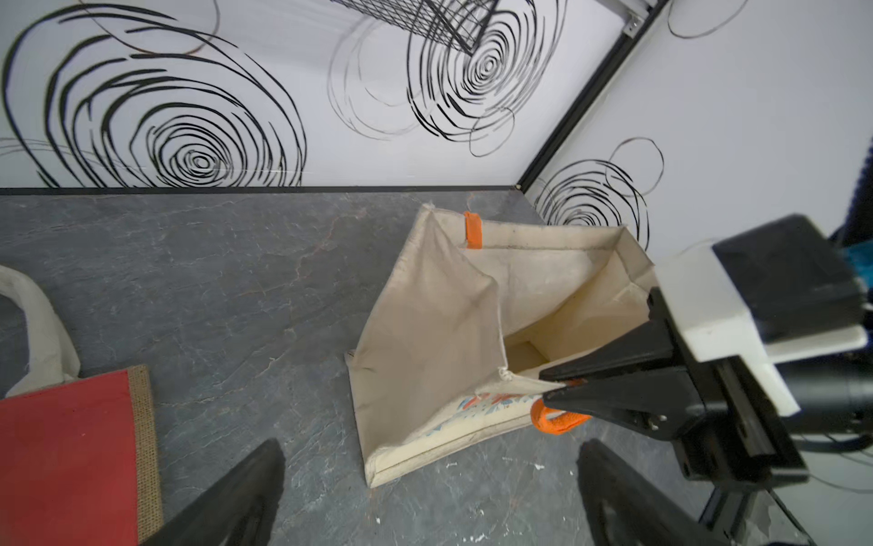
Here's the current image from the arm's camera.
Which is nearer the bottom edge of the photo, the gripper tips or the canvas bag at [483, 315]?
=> The gripper tips
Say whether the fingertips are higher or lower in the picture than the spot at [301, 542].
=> Higher
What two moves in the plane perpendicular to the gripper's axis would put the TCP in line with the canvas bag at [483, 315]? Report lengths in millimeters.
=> Right: 34mm, down: 29mm
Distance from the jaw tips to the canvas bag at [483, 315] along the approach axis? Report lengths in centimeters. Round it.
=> 11cm
